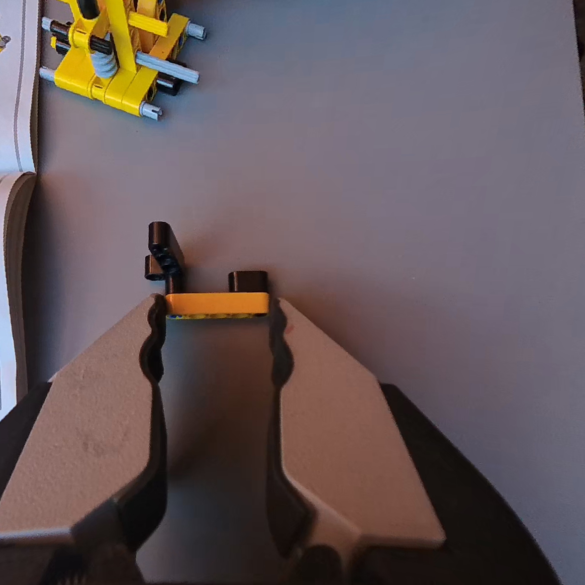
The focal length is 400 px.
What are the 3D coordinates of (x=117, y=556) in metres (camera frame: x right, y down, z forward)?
(-0.026, 0.039, 0.051)

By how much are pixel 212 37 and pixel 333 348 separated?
0.168m

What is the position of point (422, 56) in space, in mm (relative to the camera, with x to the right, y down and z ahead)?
(55, -107, 217)

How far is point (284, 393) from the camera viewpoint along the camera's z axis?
0.090m

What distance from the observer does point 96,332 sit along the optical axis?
0.458 ft

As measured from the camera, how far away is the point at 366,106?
0.659 ft

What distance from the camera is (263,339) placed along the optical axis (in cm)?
15.3

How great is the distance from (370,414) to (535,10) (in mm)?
242

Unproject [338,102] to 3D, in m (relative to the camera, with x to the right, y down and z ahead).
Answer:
(0.016, -0.083, 0.199)

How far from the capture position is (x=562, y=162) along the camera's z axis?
0.210m

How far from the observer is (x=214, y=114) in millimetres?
184

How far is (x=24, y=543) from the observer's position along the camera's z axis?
0.051 meters

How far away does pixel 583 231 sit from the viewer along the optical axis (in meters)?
0.199

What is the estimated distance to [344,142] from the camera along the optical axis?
192 millimetres
